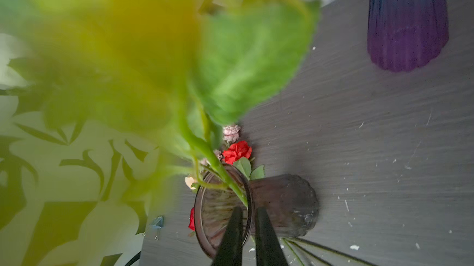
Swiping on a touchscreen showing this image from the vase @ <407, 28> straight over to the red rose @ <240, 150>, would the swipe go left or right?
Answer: Left
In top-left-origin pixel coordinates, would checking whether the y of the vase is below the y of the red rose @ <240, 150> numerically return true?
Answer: Yes
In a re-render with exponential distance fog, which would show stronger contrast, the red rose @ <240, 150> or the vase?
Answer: The vase
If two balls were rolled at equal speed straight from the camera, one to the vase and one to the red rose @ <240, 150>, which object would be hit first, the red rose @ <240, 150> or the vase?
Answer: The vase
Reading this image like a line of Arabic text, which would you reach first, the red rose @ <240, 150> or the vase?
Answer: The vase
